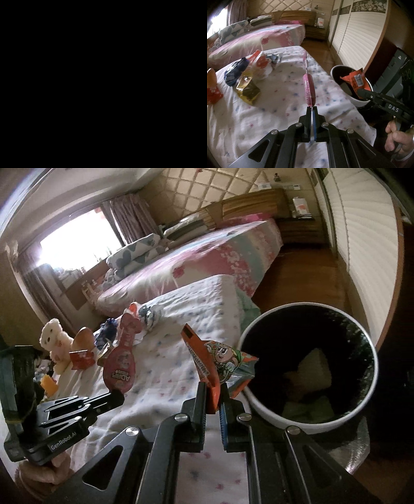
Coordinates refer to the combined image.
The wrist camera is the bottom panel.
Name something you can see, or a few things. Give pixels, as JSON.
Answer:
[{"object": "white trash bin", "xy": [308, 422]}, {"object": "orange snack wrapper", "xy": [215, 364]}, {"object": "plush bear", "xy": [56, 341]}]

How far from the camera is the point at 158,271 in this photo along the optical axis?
74.8 cm

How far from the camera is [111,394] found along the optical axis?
150 mm

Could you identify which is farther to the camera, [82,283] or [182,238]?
[82,283]

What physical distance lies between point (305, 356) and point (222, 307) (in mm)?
181

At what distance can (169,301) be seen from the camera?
1.257 feet

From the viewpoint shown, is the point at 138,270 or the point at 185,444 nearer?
the point at 185,444

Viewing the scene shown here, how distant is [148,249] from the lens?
1.50m

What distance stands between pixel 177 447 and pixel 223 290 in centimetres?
31.3

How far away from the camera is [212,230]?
5.850 ft

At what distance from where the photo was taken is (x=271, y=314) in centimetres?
23.8

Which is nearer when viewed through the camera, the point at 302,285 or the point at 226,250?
the point at 226,250

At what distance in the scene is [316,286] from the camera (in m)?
1.00

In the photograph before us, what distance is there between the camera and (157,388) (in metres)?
0.20

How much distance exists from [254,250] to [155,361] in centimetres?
104.0

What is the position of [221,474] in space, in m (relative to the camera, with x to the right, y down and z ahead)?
(0.010, 0.108, 0.101)

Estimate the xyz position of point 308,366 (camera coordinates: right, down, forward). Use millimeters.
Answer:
(176, 38, 244)

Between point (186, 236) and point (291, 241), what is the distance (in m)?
1.39
